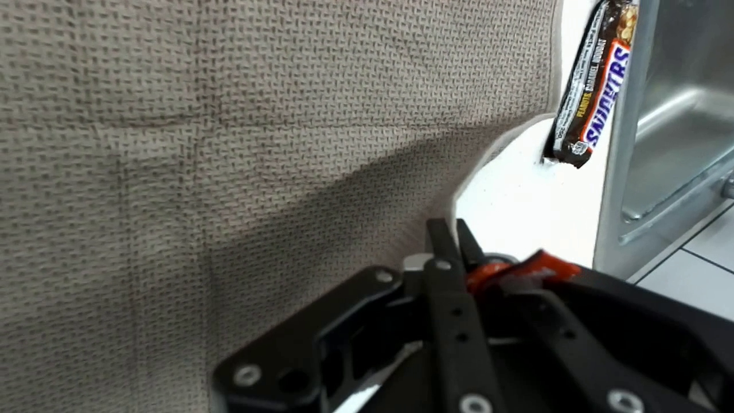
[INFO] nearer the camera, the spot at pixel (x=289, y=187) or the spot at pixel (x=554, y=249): The spot at pixel (x=289, y=187)
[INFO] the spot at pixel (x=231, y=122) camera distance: 21 cm
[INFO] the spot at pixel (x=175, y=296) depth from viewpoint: 23 cm
